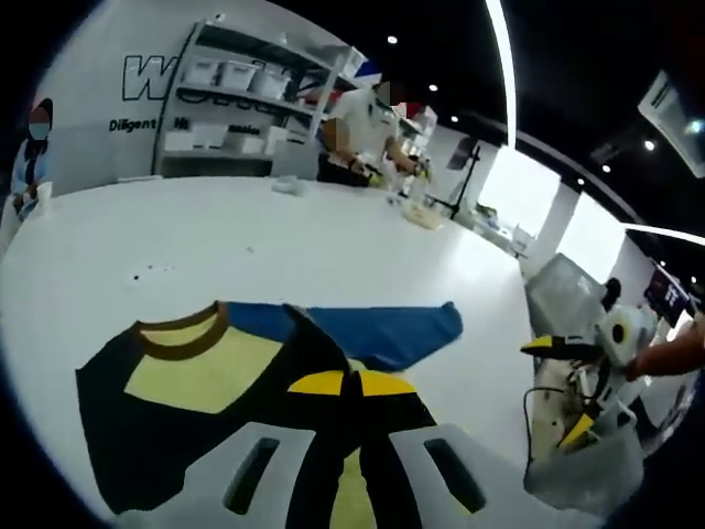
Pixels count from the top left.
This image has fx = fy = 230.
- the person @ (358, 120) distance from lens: 1175 mm
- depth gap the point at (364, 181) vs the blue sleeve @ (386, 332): 1229 mm
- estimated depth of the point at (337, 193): 1133 mm
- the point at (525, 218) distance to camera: 4238 mm
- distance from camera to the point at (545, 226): 3937 mm
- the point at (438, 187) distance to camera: 4943 mm
